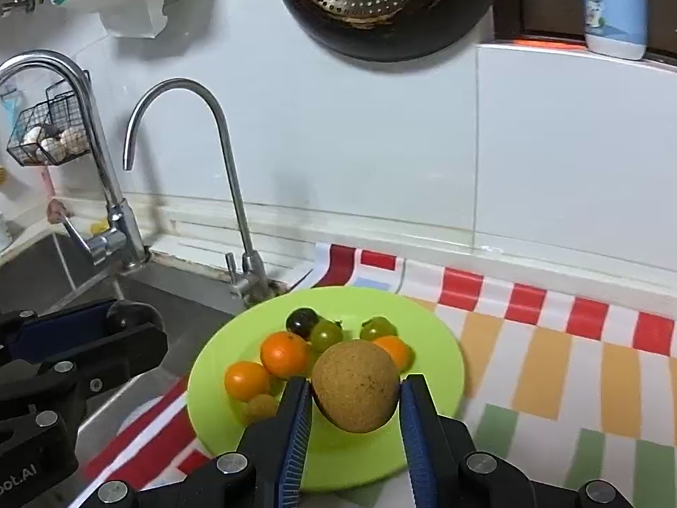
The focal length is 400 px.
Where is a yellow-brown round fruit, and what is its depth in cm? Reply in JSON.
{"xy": [354, 376], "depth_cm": 11.4}
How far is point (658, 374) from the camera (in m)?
0.28
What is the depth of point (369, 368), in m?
0.12
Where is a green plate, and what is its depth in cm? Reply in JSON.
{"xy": [340, 459], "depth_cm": 24.5}
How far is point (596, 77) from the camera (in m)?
0.26
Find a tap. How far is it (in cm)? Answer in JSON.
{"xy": [252, 287], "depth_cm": 43.4}
